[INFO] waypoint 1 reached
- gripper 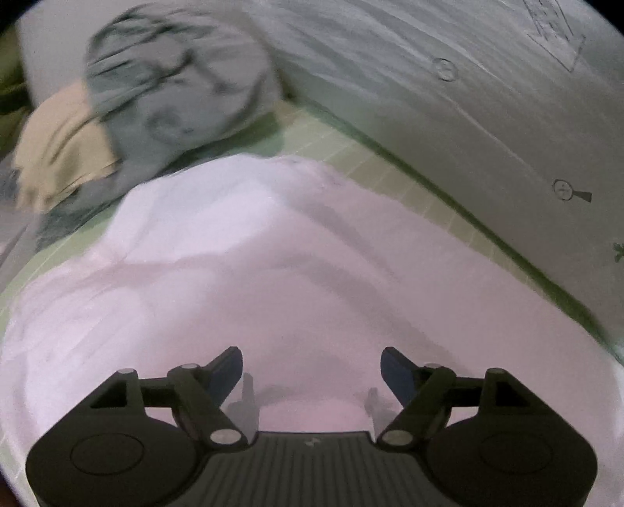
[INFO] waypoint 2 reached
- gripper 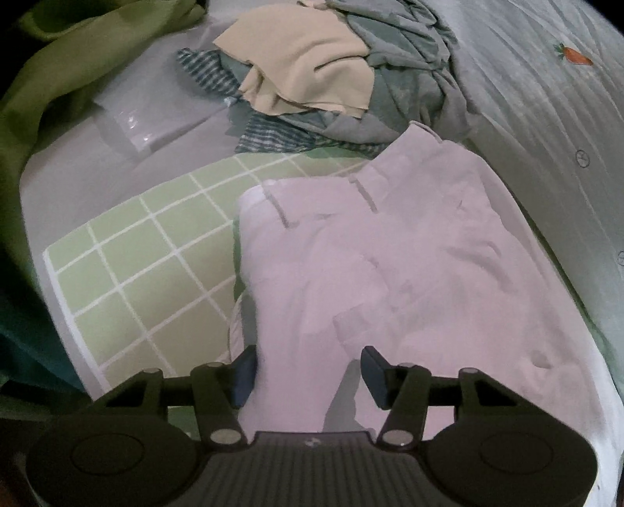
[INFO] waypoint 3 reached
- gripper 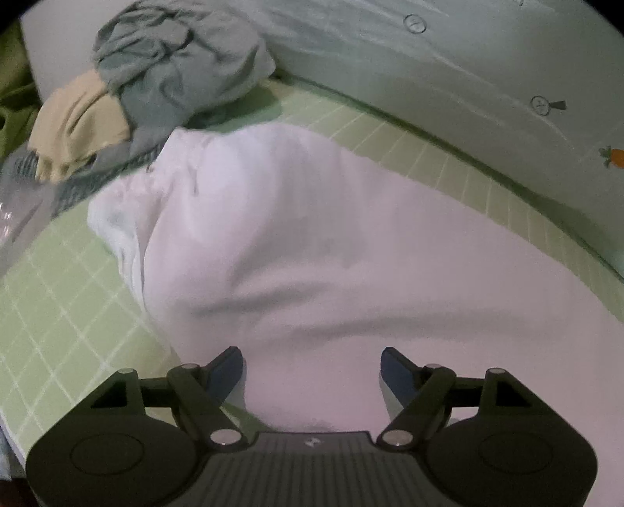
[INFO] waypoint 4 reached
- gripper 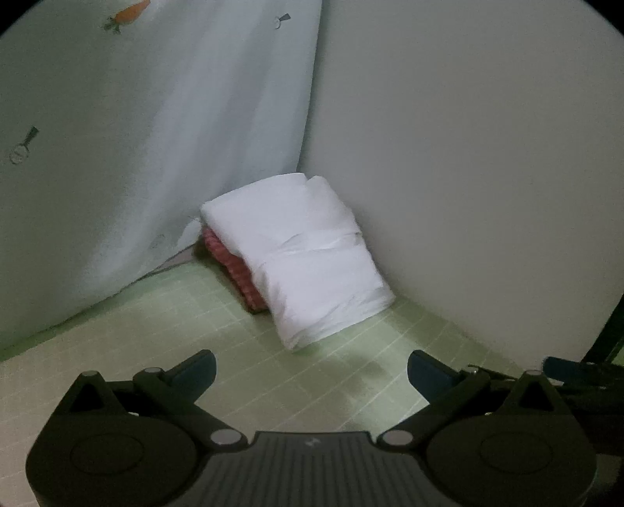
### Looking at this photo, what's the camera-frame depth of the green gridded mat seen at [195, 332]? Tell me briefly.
Close to 42.5cm.

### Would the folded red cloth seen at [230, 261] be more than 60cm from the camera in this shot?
No.

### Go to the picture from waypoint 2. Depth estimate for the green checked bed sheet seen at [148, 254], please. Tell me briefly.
Roughly 17.5cm from the viewpoint.

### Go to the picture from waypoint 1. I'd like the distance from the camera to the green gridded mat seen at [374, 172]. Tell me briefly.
Its depth is about 38.4cm.

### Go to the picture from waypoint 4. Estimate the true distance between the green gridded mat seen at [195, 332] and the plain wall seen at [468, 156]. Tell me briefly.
The distance is about 47.9cm.

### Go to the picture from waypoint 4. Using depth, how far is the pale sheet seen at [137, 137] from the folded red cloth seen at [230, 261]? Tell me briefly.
~25.8cm

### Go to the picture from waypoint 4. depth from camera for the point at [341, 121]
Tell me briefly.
Around 45.8cm.

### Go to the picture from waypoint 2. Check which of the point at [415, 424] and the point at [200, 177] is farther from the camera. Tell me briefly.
The point at [200, 177] is the more distant one.

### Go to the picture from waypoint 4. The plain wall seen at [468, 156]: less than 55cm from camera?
Yes.

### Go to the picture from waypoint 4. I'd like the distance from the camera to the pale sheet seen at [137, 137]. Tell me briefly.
About 33.6cm from the camera.

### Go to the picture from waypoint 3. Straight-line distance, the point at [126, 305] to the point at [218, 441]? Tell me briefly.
I get 20.3cm.

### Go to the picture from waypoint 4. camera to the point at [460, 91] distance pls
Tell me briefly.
It's roughly 29.1cm from the lens.

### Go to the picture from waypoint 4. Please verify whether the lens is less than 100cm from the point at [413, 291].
Yes.

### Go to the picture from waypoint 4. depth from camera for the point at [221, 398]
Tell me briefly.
Estimated at 33.0cm.

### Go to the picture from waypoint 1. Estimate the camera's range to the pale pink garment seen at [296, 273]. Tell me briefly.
Its depth is about 26.7cm.

